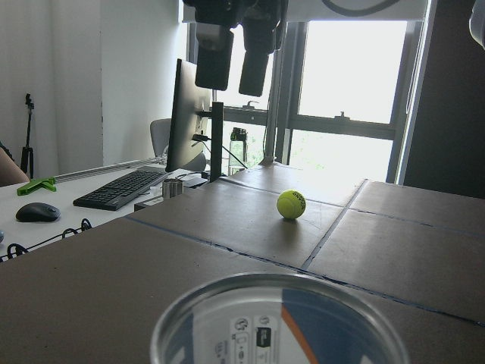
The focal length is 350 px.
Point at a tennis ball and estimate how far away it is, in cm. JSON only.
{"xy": [290, 204], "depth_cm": 79.8}
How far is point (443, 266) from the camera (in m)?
0.642
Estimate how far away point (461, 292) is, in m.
0.556
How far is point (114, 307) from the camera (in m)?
0.453
